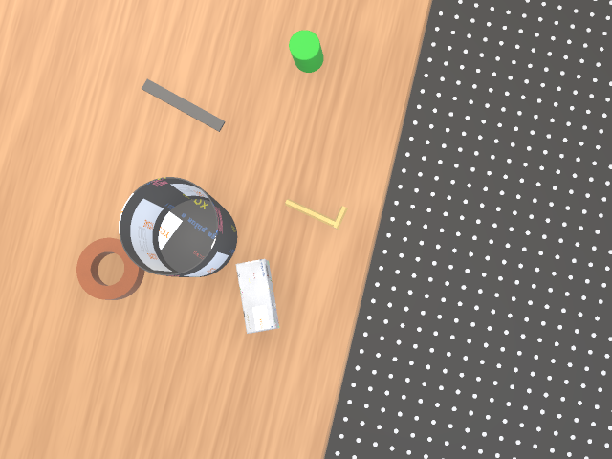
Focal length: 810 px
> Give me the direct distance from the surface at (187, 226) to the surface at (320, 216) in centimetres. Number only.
12.8
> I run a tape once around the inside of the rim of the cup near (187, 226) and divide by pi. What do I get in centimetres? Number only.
8.1
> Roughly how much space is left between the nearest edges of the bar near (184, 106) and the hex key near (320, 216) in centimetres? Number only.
9.5
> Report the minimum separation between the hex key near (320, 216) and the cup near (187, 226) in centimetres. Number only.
5.1
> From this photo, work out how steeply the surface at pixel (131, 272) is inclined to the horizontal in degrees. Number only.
0
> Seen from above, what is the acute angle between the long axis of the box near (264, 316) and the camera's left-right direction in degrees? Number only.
80
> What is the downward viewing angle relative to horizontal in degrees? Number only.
81
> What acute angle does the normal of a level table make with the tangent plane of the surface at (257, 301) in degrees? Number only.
90
